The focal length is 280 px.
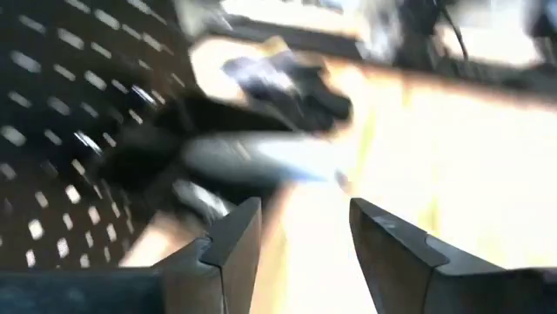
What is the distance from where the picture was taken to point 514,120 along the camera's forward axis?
0.384 m

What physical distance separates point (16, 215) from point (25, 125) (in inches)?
1.92

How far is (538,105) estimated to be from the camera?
40.6 centimetres

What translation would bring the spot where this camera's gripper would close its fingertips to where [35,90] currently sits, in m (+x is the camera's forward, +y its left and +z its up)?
(0.028, 0.131, 0.053)

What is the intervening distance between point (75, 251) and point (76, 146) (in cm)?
7.2

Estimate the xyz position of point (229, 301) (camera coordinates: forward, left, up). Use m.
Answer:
(0.063, 0.012, -0.032)

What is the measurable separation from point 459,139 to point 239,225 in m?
0.374

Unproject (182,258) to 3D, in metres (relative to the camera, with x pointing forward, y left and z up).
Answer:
(0.061, 0.021, -0.021)

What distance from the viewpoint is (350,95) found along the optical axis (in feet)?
1.383

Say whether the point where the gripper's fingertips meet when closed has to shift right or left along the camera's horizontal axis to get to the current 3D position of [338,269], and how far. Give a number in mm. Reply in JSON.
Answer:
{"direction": "right", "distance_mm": 42}

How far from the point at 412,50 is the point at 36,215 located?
48.9 cm

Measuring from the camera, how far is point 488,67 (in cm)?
43.2

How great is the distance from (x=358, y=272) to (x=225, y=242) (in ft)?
0.704

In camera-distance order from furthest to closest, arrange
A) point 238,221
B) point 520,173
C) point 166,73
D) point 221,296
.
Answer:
point 520,173
point 166,73
point 238,221
point 221,296

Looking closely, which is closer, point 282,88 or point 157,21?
point 157,21

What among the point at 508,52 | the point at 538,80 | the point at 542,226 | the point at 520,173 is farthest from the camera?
the point at 508,52

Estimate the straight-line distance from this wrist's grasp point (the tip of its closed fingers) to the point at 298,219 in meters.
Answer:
0.181

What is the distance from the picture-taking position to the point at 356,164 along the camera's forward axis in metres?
0.333

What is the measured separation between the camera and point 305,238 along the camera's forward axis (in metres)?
0.272

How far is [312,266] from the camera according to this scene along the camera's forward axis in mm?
254

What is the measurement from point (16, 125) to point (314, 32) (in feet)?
1.583

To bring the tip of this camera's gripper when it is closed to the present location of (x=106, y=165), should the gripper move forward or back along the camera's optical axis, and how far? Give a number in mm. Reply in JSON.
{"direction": "forward", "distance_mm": 68}

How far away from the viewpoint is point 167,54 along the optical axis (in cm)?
21.1

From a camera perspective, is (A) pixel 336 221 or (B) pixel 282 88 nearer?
(A) pixel 336 221

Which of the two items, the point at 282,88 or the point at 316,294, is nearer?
the point at 316,294

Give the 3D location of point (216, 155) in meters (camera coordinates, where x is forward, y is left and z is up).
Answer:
(0.234, 0.054, 0.003)

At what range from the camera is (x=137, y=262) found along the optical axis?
0.254m
